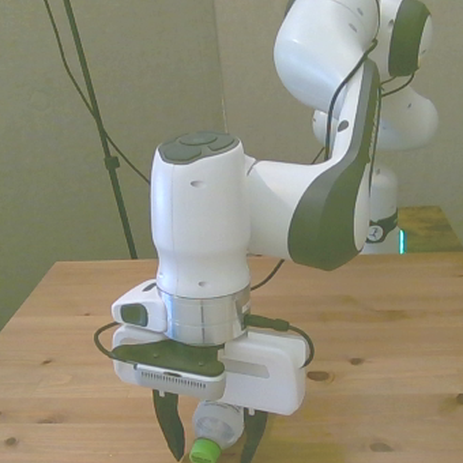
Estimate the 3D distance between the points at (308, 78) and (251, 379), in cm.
33.8
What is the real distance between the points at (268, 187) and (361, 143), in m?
0.103
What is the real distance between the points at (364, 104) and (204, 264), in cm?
24.0
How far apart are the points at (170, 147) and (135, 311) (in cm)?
15.7
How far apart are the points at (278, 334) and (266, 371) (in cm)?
3.7
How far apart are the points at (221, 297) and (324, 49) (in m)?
0.302
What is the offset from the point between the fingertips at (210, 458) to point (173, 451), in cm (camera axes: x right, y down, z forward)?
-4.1, -0.7, 0.1
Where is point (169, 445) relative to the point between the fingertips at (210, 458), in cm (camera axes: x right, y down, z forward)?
-4.4, -1.5, -0.4
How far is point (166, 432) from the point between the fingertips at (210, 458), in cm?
5.7
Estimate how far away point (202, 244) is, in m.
0.440
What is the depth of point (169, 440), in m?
0.583
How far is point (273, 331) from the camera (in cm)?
49.7
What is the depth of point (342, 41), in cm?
57.3
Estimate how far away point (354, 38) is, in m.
0.583
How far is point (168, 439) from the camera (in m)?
0.582
